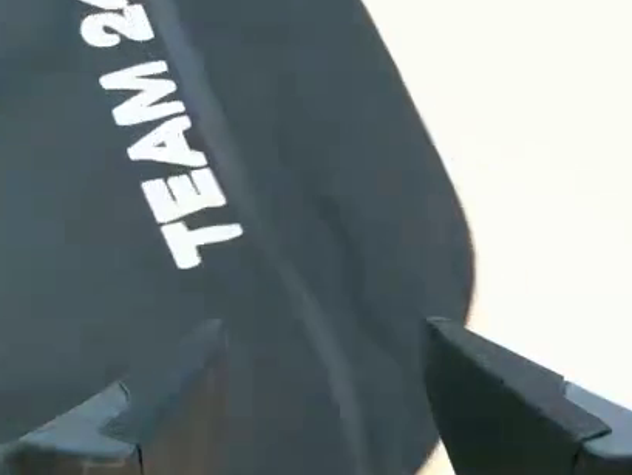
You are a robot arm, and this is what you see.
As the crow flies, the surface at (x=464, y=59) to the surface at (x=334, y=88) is 16.2 cm.
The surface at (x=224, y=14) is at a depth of 31.3 cm.
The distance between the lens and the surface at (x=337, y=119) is 31.2 cm.
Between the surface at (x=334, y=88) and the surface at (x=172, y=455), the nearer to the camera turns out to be the surface at (x=172, y=455).
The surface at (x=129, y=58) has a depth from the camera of 28.1 cm.
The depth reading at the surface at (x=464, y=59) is 42.7 cm.
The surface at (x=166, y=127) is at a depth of 27.0 cm.
